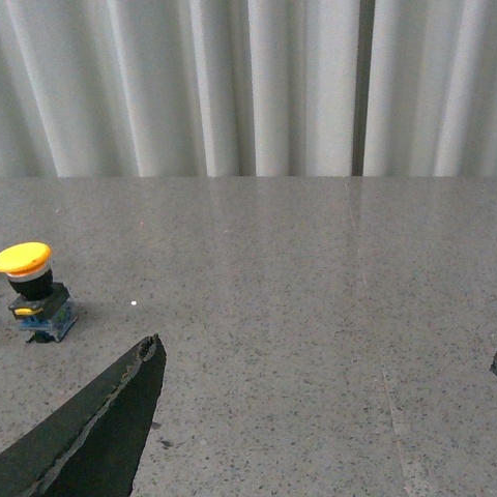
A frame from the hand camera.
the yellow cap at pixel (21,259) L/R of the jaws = left
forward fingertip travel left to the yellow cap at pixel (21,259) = 18 centimetres
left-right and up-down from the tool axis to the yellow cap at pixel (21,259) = left 20 centimetres; down 8 centimetres
